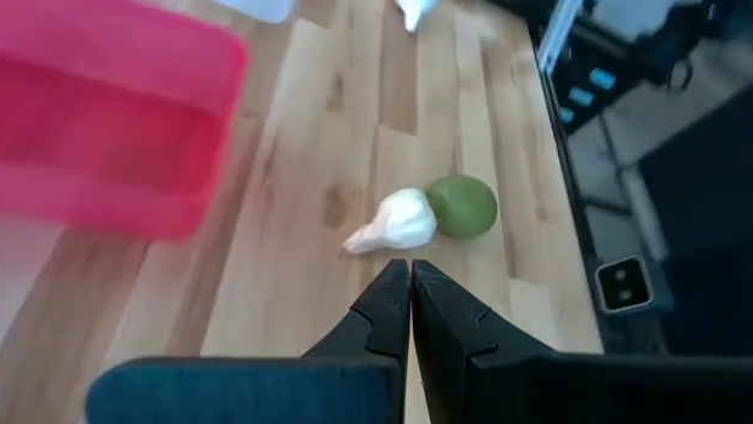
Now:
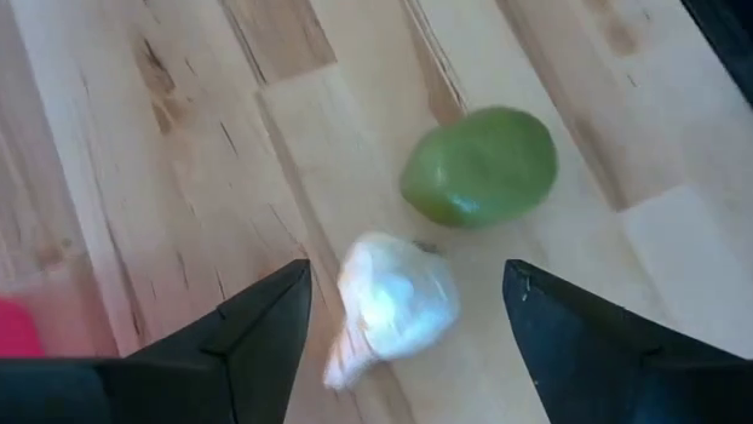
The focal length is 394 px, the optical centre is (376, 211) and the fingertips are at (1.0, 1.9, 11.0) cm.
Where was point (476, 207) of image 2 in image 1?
[456, 212]
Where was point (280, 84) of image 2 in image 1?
[388, 129]
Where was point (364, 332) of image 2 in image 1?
[387, 219]
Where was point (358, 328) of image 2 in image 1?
[385, 217]
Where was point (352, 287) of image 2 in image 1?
[392, 200]
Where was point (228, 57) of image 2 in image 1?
[371, 105]
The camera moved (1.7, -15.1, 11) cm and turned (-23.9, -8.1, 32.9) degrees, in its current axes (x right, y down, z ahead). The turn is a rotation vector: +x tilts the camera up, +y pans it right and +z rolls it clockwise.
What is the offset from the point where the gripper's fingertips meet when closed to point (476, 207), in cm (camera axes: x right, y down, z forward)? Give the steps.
In image 1: (456, 212)
Lens distortion: small
With the camera's turn undone = (456, 212) rotated by (23.9, 8.1, -32.9) degrees = (461, -27)
Disparity in y = -27 - 207 = -234 px
Pixels from centre = -27 - 211 = -238 px
Depth = (focal length * move down - pixels from centre * move ahead) / disparity = (394 * (-15.1) - (-238) * 11) / (-234) = (-5949.4 - (-2618)) / (-234) = -3331.4 / (-234) = 14.2 cm
Right of the camera = (x - centre x) * depth / focal length = (476 - 376) * 14.2 / 394 = 3.6 cm
Down from the camera = (y - centre y) * depth / focal length = (207 - 211) * 14.2 / 394 = -0.1 cm
From the fingertips = (right, down, depth) - fingertips = (3.6, -0.1, 14.2) - (1.0, 1.9, 11.0) = (2.6, -2.0, 3.2) cm
Between the fingers? no
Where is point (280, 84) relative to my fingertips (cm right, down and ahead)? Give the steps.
In image 1: (388, 129)
Lens distortion: small
With the camera's turn undone = (388, 129) rotated by (23.9, 8.1, -32.9) degrees = (340, -71)
Disparity in y = -71 - 84 = -155 px
Pixels from centre = -71 - 211 = -282 px
Depth = (focal length * move down - pixels from centre * move ahead) / disparity = (394 * (-15.1) - (-282) * 11) / (-155) = (-5949.4 - (-3102)) / (-155) = -2847.4 / (-155) = 18.4 cm
Right of the camera = (x - centre x) * depth / focal length = (280 - 376) * 18.4 / 394 = -4.5 cm
Down from the camera = (y - centre y) * depth / focal length = (84 - 211) * 18.4 / 394 = -5.9 cm
From the fingertips = (right, down, depth) - fingertips = (-4.5, -5.9, 18.4) - (1.0, 1.9, 11.0) = (-5.5, -7.8, 7.4) cm
Between the fingers? no
